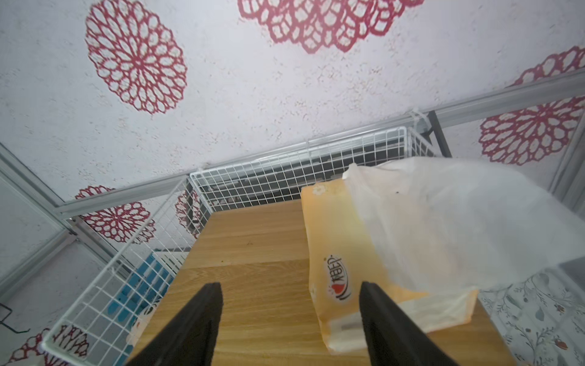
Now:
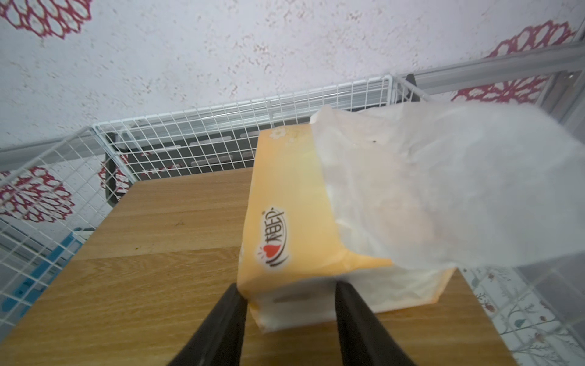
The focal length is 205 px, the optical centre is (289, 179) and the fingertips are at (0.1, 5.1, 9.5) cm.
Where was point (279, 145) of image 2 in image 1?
[322, 200]
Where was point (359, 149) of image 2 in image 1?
[387, 201]
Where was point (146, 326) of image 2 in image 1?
[237, 312]
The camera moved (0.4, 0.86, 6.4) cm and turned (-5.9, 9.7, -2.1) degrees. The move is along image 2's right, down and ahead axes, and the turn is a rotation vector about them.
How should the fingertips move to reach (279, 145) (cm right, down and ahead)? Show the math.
Same point in image 1: (322, 200)
Lens distortion: small, but non-square pixels can throw off triangulation
Estimated depth ≈ 14.4 cm
Right of the camera ≈ -0.7 cm
Down from the camera ≈ -2.2 cm
From the fingertips = (right, down, depth) - fingertips = (-0.7, -2.2, 14.4) - (0.1, 5.1, 9.5) = (-0.8, -7.3, 4.9) cm
If I closed now, would that point be between the fingertips? no
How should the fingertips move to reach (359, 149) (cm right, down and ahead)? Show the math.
Same point in image 1: (387, 201)
Lens distortion: small, but non-square pixels can throw off triangulation
Estimated depth ≈ 12.3 cm
Right of the camera = (x - centre x) * depth / focal length = (359 - 289) * 12.3 / 205 = 4.2 cm
Down from the camera = (y - centre y) * depth / focal length = (149 - 179) * 12.3 / 205 = -1.8 cm
From the fingertips = (right, down, depth) - fingertips = (4.2, -1.8, 12.3) - (0.1, 5.1, 9.5) = (4.1, -6.9, 2.8) cm
If I closed now, would that point be between the fingertips? no
